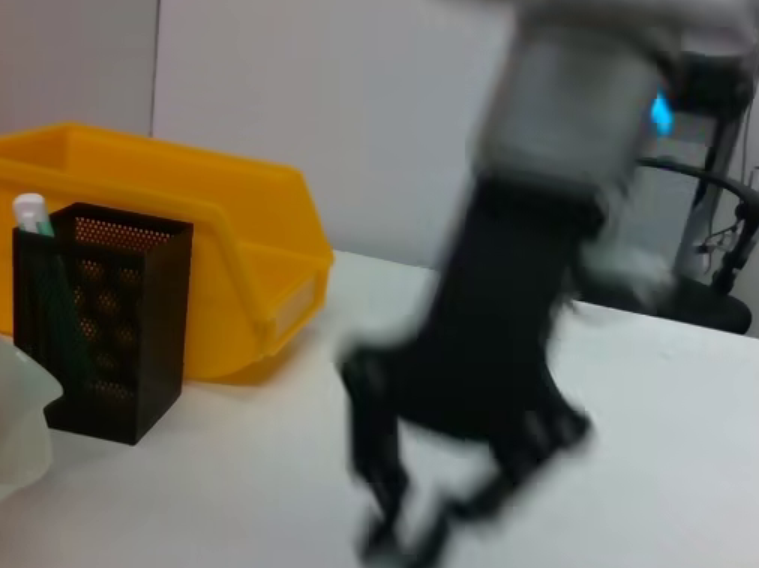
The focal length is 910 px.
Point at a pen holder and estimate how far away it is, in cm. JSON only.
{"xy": [101, 319], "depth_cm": 47.2}
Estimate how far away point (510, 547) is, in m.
0.454
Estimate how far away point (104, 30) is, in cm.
78.7
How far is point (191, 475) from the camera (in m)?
0.477
